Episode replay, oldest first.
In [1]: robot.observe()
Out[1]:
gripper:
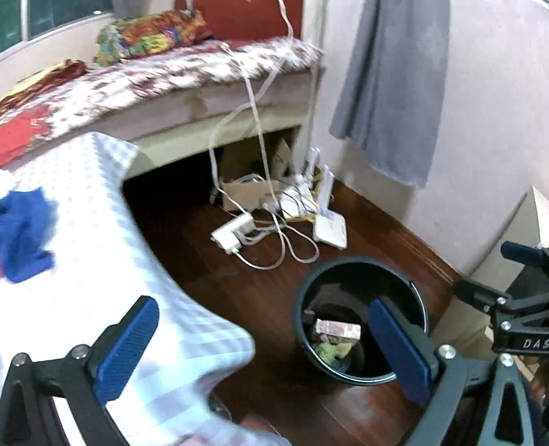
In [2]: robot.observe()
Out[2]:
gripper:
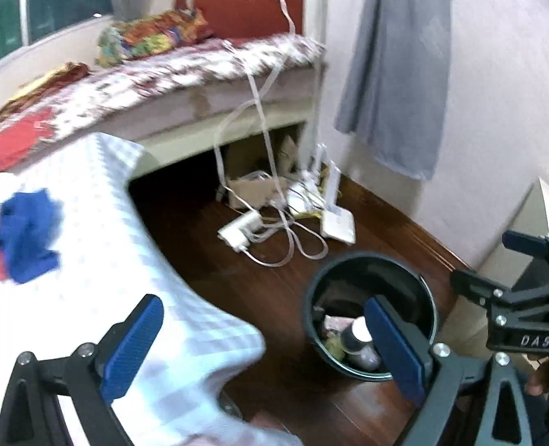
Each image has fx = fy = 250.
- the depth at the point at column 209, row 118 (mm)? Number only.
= 613
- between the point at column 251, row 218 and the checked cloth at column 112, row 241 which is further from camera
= point at column 251, row 218
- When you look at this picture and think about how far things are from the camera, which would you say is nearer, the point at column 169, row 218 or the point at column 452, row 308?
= point at column 452, row 308
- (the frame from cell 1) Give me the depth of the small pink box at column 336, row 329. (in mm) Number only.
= 533
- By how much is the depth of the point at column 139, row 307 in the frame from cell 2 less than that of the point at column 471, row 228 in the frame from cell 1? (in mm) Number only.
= 478
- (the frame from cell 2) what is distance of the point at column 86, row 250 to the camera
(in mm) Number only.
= 178
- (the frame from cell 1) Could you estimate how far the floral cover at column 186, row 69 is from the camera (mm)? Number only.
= 491
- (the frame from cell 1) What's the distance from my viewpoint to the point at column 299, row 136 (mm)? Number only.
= 932
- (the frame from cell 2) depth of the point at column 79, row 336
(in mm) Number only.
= 123
